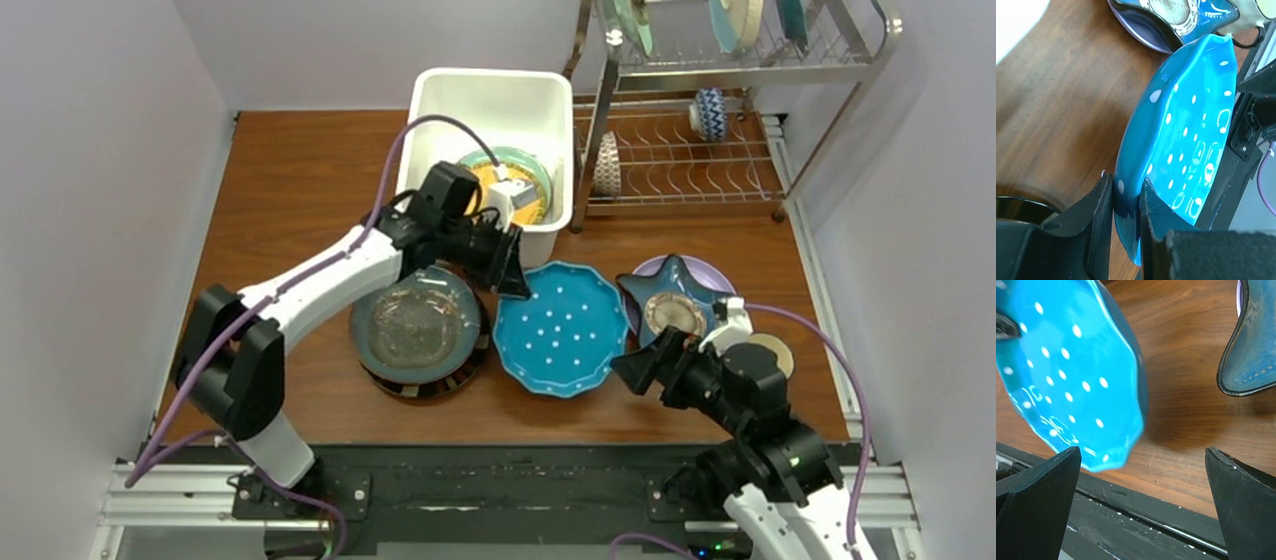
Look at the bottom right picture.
Distance of the blue star-shaped plate at (1267, 356) from the lens? No need to be exact. Answer in a sentence.
I'd say 18 centimetres.

Camera distance of the spot at pixel (1235, 538)? No need to be exact. Tell me briefly.
10 centimetres or so.

What's the spatial distance between the blue star-shaped plate at (1267, 356) and the spot at pixel (1165, 402)? No need to be exact. Tell me briefly.
Around 13 centimetres, point to point.

Determine whether the spot at pixel (1009, 424) or the spot at pixel (1207, 527) is closer to the camera. Answer in a sentence.
It looks like the spot at pixel (1207, 527) is nearer.

